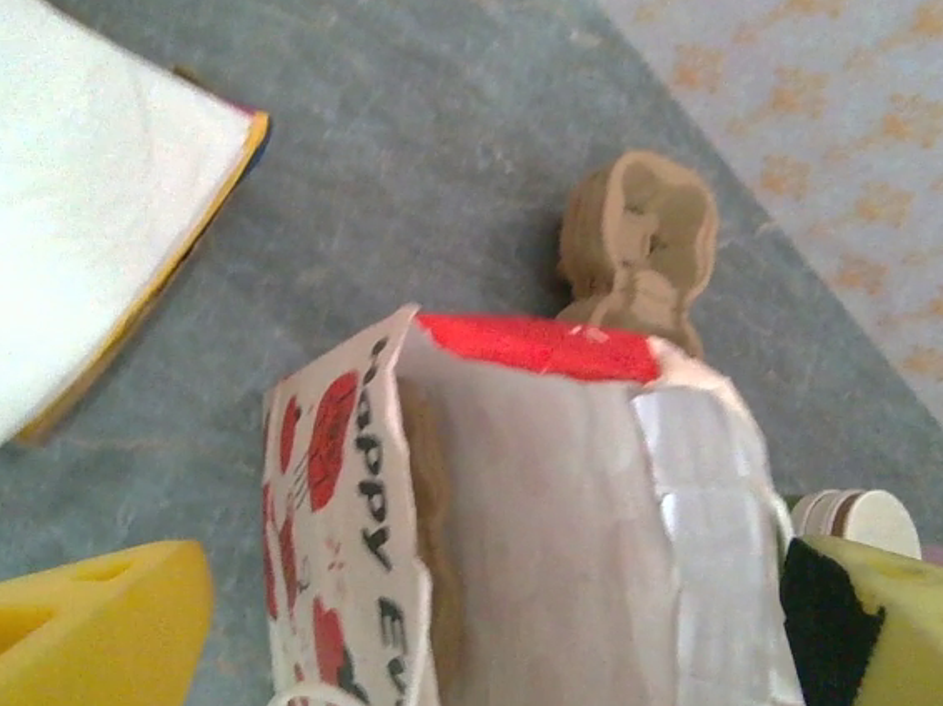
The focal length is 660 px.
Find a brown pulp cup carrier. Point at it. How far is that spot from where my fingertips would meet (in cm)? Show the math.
Where the fingertips would meet: pixel (490, 572), depth ≈ 9.4 cm
Brown pulp cup carrier: pixel (640, 228), depth ≈ 52.0 cm
Forward = object depth − fingertip depth = 52.0 − 9.4 = 42.6 cm
Right of the fingertips ≈ 12.5 cm
Down from the fingertips ≈ -11.5 cm
Total distance = √(forward² + right² + down²) = √(42.6² + 12.5² + (-11.5)²) = 45.9 cm
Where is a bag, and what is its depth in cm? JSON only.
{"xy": [617, 520], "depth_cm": 27.6}
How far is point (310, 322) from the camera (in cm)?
43.2
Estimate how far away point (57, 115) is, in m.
0.338
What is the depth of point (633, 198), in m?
0.503
